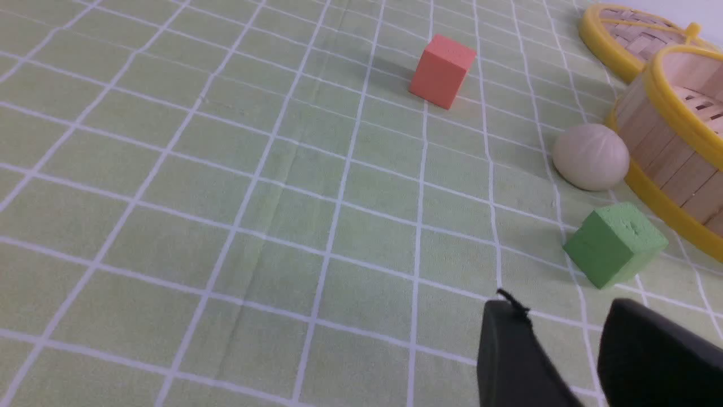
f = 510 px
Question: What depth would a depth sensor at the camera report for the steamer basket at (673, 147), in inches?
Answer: About 14.6 inches

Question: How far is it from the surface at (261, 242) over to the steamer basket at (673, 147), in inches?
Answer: About 11.9 inches

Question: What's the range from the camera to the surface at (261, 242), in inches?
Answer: About 10.5 inches

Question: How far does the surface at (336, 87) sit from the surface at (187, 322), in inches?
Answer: About 8.7 inches

